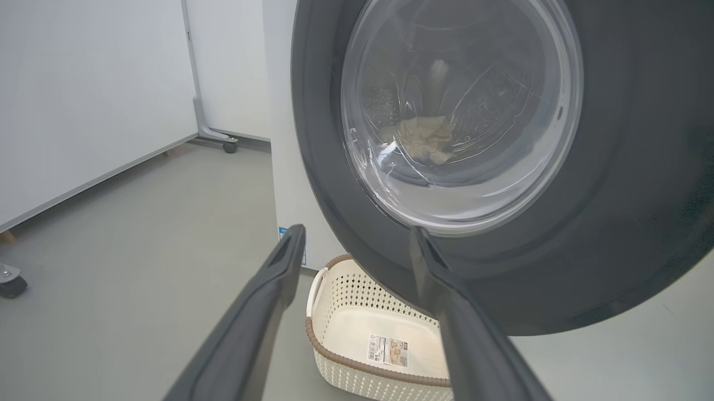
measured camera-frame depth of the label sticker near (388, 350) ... 53 cm
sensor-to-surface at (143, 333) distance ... 54 cm
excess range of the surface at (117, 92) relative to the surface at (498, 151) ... 43 cm
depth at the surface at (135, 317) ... 57 cm
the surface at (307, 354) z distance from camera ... 53 cm
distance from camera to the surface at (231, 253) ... 74 cm
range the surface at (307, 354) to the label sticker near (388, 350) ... 16 cm
